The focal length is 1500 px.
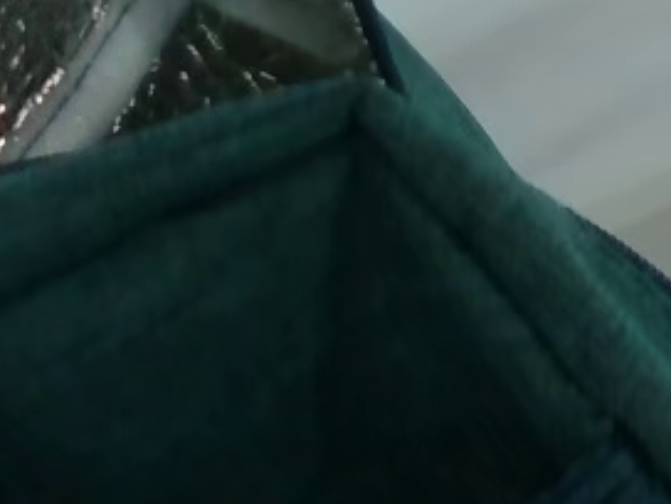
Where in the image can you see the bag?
(208, 445)

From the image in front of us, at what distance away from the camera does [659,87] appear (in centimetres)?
119.8

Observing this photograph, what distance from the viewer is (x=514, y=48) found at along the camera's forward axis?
3.204ft

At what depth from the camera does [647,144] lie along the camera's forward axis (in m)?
1.36

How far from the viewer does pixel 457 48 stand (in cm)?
93.7

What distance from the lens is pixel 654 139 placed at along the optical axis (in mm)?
1360

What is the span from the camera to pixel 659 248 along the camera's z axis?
5.536 ft
